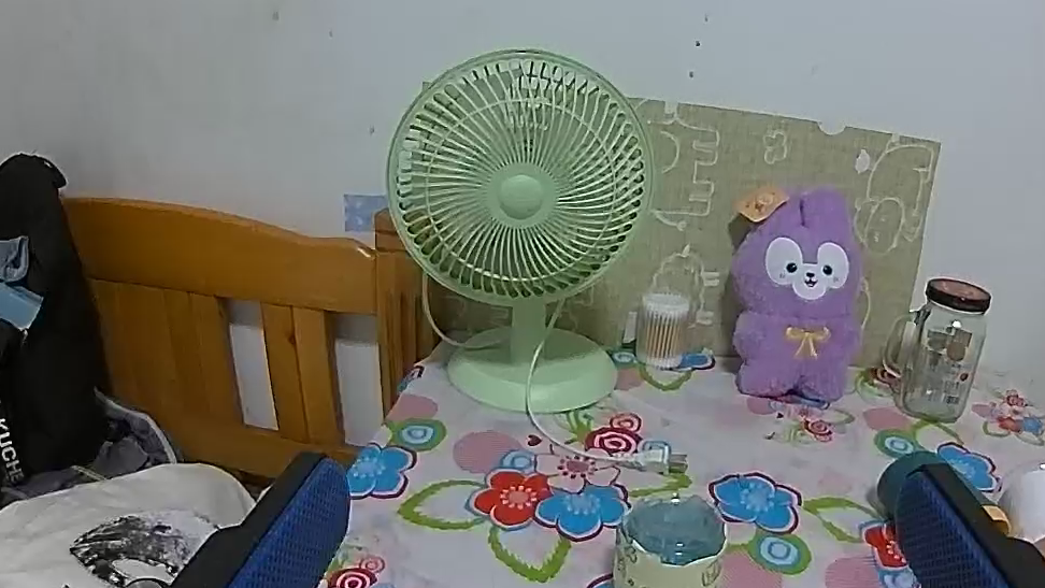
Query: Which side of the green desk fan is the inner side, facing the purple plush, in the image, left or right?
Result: right
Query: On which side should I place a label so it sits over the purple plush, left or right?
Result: right
